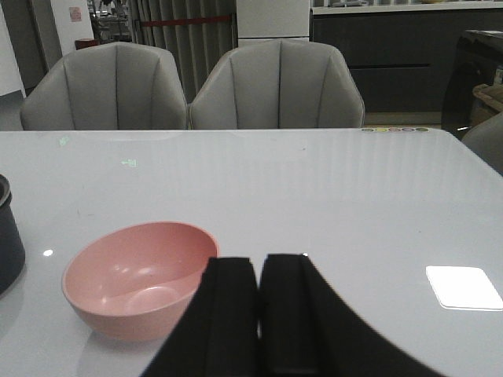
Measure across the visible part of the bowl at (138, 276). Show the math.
Actual size ≈ 13.2 cm
Edge pixels: (99, 331), (165, 221)
Apparent size = √((165 - 99)² + (331 - 221)²) = 128 px
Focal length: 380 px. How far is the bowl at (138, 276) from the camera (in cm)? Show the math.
Distance = focal length · actual size / apparent size = 380 · 13.2 / 128 = 39.2 cm
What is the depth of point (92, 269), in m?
0.373
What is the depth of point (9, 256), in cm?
40.6
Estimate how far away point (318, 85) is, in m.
1.200
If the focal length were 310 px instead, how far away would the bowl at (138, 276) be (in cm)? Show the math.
Distance = focal length · actual size / apparent size = 310 · 13.2 / 128 = 32.0 cm
